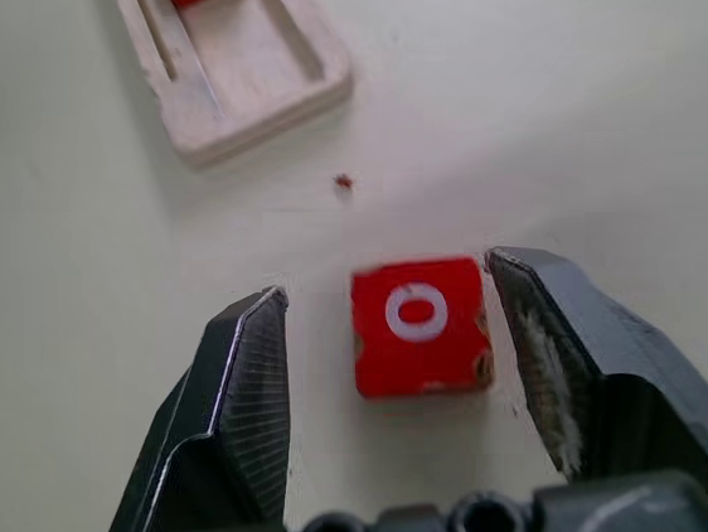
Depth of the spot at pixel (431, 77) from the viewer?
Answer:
Its depth is about 6.3 inches.
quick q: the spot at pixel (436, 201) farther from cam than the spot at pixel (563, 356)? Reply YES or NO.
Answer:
YES.
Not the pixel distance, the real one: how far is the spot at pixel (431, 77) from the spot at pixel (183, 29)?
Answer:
They're about 3.4 inches apart.
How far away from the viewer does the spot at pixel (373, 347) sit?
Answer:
4.5 inches.
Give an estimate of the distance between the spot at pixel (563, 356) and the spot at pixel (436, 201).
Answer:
The distance is about 2.9 inches.
